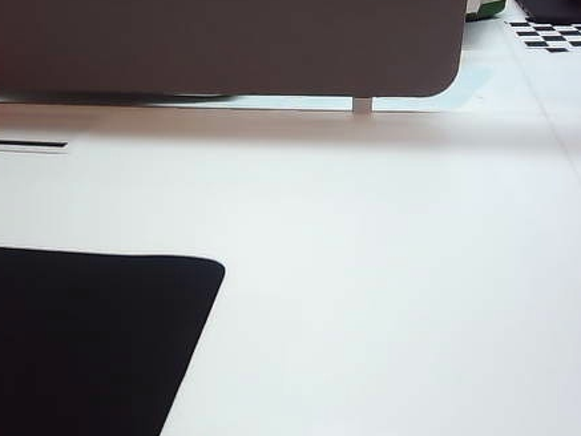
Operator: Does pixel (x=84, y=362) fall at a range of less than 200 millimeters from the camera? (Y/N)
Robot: N
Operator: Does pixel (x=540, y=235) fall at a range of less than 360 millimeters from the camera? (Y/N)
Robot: N
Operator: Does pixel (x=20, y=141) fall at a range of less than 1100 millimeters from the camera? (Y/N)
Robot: Y
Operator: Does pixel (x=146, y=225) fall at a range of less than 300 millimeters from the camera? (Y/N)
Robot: N
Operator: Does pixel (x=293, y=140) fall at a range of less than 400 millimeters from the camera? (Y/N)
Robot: N
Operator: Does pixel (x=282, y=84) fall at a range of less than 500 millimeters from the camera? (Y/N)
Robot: N
